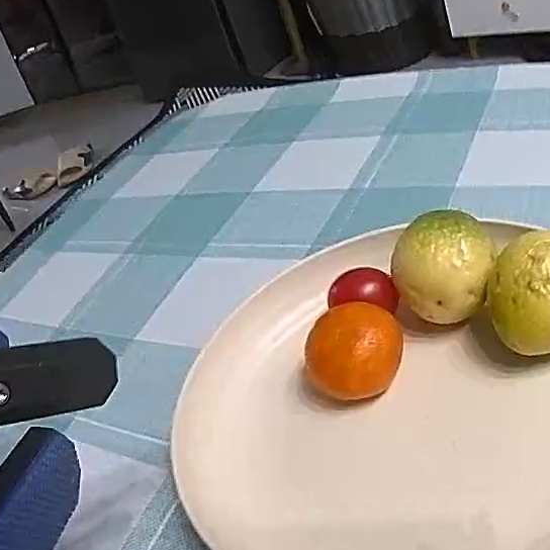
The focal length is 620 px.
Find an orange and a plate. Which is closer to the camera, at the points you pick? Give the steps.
Orange: pixel (352, 347), depth ≈ 24.1 cm
Plate: pixel (426, 502), depth ≈ 21.0 cm
Comparison: 21.0 < 24.1
Closer: plate
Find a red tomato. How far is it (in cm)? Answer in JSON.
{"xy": [363, 283], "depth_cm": 27.4}
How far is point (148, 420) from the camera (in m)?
0.29
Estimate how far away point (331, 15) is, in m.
1.73
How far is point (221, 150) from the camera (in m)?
0.52
